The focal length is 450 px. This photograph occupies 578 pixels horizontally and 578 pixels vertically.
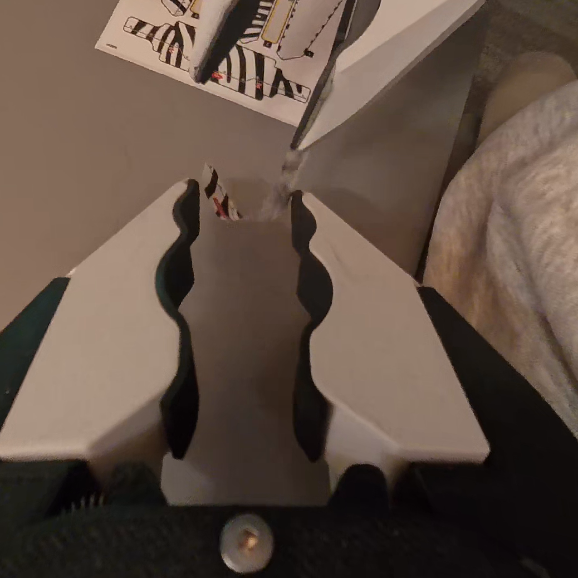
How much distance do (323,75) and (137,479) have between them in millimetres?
106

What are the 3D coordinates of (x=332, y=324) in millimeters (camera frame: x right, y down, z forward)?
(8, 6, 87)

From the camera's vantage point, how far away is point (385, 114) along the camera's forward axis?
0.213 metres

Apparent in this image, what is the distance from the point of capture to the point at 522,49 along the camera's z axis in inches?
10.38

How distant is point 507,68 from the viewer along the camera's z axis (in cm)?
25.1

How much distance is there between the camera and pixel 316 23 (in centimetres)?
21.4

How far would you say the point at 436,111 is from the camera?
0.222 meters

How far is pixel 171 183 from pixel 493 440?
145mm

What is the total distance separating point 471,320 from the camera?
0.553 ft

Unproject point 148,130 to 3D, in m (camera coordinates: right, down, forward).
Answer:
(-0.059, -0.067, 0.177)

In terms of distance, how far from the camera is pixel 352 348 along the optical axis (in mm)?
82

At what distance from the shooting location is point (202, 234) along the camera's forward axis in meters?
0.173

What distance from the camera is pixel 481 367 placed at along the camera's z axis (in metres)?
0.081

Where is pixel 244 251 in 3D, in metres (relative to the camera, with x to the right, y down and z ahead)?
(-0.018, -0.016, 0.176)
